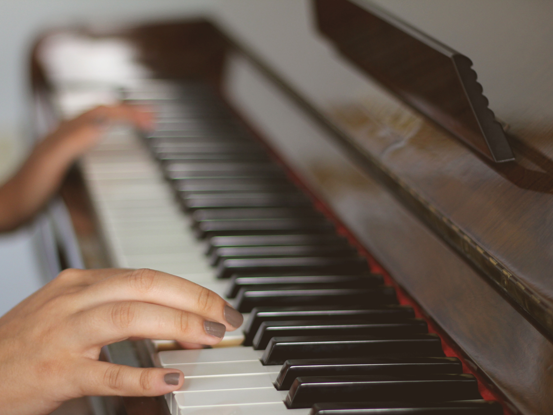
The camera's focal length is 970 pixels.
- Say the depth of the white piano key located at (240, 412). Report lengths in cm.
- 40.4 cm
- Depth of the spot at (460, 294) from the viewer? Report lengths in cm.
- 45.1 cm
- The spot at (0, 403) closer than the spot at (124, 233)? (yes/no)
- Yes
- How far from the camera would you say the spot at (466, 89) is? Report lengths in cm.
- 47.2 cm
